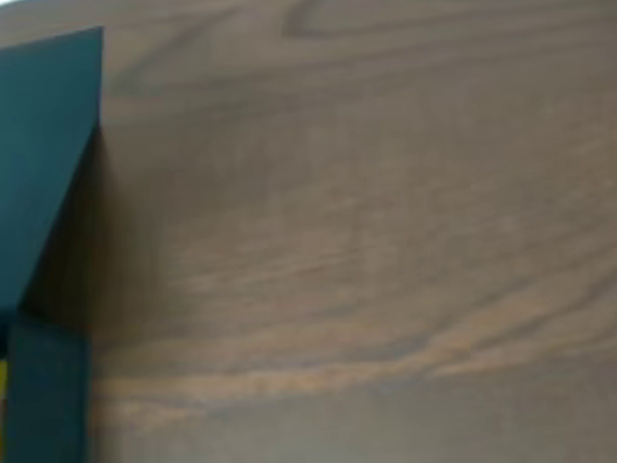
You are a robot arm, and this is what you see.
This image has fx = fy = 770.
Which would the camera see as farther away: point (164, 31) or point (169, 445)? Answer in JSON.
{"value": "point (164, 31)"}
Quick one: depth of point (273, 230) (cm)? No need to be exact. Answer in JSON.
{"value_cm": 50}
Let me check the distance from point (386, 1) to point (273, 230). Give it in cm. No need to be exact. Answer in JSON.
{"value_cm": 18}
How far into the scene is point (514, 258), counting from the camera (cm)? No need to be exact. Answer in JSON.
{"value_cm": 45}
